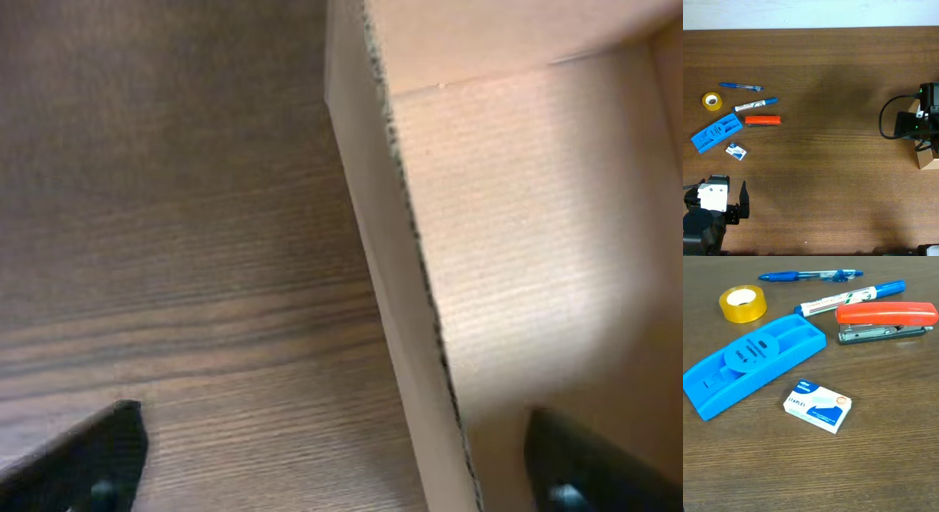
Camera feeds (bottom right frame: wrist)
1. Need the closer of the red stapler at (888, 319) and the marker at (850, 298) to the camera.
Closer: the red stapler
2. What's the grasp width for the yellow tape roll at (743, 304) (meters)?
0.054 meters wide.
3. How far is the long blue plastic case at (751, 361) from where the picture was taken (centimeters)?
The long blue plastic case at (751, 361) sits about 25.8 centimeters away.
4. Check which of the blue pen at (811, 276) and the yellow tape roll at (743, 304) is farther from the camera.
My answer is the blue pen.
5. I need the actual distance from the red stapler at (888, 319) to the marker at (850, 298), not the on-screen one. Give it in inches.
My estimate is 2.9 inches.
